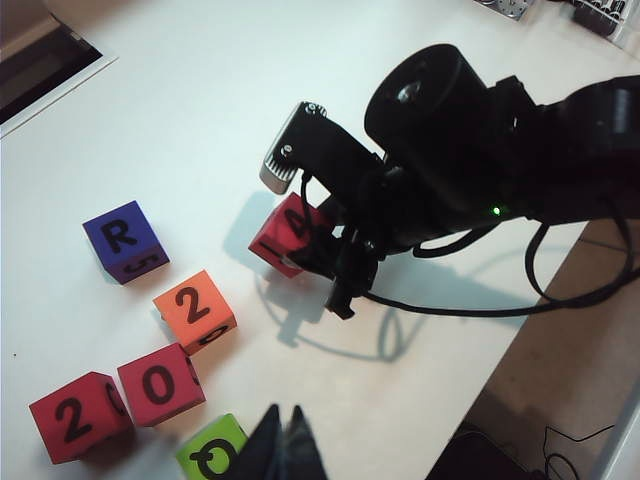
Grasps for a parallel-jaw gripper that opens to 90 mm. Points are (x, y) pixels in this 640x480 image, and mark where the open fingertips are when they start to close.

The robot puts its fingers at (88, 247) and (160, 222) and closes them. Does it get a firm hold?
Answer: Yes

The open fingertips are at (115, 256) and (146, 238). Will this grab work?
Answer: No

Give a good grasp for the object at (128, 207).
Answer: [[92, 263], [166, 228]]

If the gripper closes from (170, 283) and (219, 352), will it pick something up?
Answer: Yes

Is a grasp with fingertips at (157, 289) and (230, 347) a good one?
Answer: Yes

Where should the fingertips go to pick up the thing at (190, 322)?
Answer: [[149, 338], [214, 361]]

